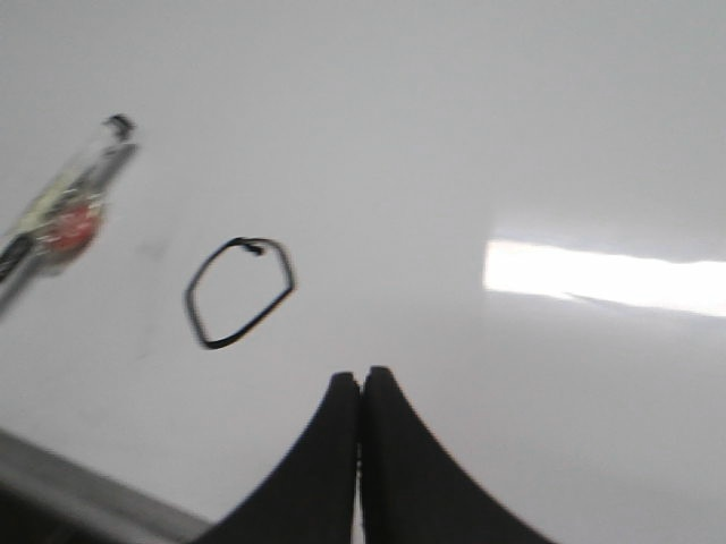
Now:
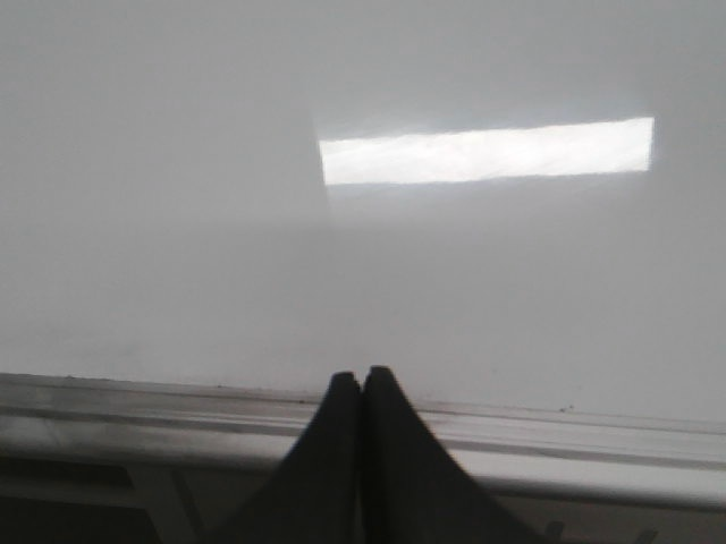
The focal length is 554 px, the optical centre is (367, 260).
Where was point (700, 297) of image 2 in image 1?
out of view
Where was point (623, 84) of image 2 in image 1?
out of view
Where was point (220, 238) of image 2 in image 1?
hidden
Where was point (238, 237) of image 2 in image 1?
hidden
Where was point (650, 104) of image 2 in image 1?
out of view
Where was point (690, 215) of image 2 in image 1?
out of view
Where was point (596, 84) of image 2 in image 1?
out of view
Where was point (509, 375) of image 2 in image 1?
out of view
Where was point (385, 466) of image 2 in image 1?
on the gripper
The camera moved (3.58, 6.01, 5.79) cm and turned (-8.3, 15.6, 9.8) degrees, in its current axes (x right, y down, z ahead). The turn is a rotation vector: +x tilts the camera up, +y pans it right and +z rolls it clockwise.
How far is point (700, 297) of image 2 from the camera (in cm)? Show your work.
Same point in image 1: out of view, so can't triangulate
Depth ≈ 15.9 cm
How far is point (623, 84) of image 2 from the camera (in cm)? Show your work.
Same point in image 1: out of view, so can't triangulate
Depth ≈ 17.4 cm
